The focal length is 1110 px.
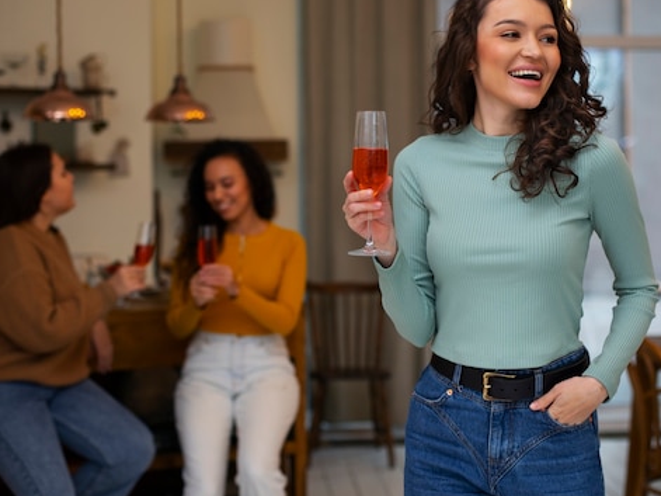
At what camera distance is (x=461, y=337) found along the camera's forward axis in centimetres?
177

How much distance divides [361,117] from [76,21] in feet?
13.0

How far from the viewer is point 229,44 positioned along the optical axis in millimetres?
5693

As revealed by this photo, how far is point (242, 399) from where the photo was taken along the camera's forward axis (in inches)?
140

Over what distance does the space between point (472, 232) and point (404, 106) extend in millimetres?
4164

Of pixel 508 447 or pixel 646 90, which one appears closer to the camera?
pixel 508 447

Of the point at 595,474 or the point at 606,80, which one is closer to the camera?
the point at 595,474

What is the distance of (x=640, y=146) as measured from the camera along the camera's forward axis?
6.28 meters

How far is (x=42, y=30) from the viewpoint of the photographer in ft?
17.7

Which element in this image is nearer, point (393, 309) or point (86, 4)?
point (393, 309)

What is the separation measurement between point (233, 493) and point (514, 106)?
2.81 m

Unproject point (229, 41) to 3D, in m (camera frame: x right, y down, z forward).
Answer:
(-0.52, -1.06, 5.69)

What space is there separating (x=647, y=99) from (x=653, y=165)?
38 cm

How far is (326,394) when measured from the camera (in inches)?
234

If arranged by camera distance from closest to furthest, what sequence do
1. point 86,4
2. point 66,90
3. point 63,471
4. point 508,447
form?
point 508,447 → point 63,471 → point 66,90 → point 86,4

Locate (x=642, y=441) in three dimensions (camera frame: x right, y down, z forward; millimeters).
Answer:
(1074, 668, 3803)

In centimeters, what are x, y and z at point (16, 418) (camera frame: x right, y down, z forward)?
(-90, 49, 319)

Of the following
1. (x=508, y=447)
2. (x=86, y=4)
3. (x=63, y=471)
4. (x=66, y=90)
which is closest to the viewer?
(x=508, y=447)

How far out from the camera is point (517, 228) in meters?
1.73

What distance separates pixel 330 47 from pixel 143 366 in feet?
8.44

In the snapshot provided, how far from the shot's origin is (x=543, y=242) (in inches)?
67.8

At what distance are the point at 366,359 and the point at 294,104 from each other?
1435 mm

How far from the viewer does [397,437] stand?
594 centimetres
